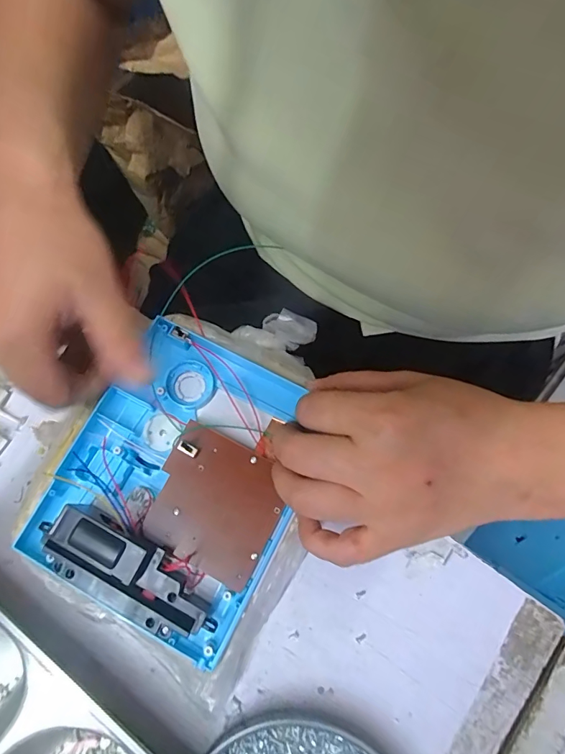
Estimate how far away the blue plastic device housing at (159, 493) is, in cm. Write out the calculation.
Opposite edges: (269, 365), (109, 610)
Actual span ~ 16.9 cm
Span in pixels = sqrt((269 - 109)**2 + (610 - 365)**2) = 293 px
Focal length ~ 430 px
Depth = focal length * actual span / span in pixels = 430 * 16.9 / 293 = 24.8 cm
